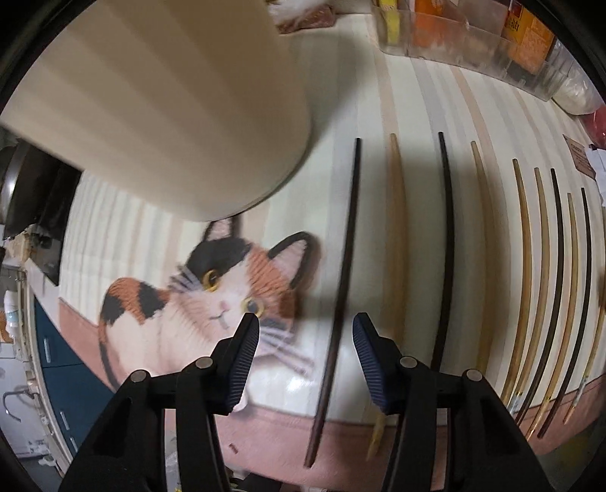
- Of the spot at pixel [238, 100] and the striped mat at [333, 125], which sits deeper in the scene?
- The striped mat at [333, 125] is the more distant one.
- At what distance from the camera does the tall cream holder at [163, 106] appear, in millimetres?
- Estimated at 70 mm.
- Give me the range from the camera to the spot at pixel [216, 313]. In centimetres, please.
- 17.4 cm.
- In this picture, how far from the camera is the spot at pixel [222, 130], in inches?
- It's about 4.0 in away.
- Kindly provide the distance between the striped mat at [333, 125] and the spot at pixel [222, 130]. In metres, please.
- It comes to 0.118 m.
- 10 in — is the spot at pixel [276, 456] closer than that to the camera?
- yes
